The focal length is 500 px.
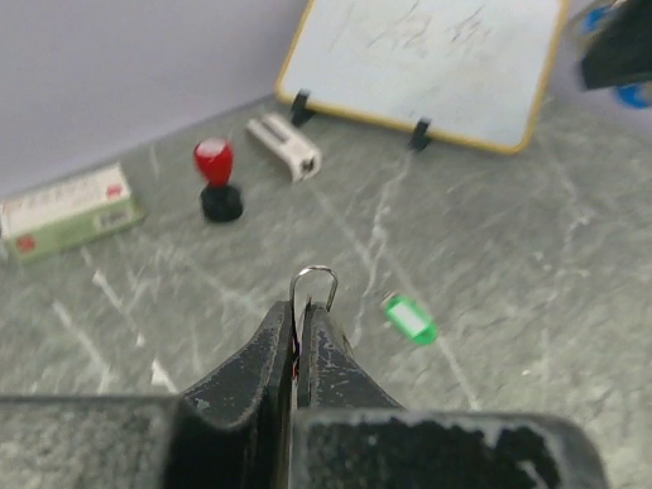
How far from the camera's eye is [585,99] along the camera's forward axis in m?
0.688

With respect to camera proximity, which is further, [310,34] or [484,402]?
[310,34]

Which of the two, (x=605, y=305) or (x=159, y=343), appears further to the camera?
(x=605, y=305)

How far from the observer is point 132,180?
528mm

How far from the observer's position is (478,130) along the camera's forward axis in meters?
0.546

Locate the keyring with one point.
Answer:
(313, 284)

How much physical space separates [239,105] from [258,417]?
2.135 ft

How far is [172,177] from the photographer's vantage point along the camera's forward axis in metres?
0.533

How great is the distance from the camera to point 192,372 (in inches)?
14.25

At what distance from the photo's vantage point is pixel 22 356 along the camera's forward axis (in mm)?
370

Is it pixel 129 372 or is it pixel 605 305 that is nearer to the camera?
pixel 129 372

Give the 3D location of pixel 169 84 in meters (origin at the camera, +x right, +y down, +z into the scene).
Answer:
(-0.185, -0.191, 0.590)

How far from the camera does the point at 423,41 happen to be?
58.5cm

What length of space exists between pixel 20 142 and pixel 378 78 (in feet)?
1.300

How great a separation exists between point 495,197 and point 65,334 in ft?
1.375

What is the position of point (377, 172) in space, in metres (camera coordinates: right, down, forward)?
(0.056, -0.078, 0.541)

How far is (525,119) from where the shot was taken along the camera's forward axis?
0.540 meters

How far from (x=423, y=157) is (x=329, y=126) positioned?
0.403 feet
